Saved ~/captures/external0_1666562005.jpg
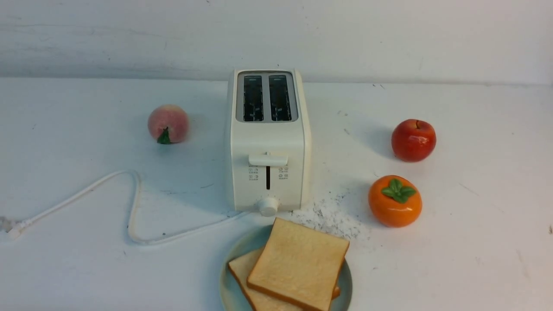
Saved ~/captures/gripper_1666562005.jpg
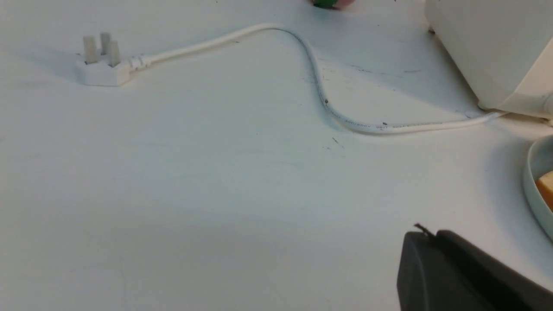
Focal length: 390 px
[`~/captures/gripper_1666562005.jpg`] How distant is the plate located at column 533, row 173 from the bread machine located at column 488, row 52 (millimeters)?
131 millimetres
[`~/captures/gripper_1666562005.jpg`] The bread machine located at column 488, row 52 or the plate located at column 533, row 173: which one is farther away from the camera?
The bread machine
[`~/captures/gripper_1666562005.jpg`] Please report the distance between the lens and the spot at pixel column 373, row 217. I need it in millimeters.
260 millimetres
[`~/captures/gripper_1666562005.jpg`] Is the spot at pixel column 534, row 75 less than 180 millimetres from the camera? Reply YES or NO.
NO
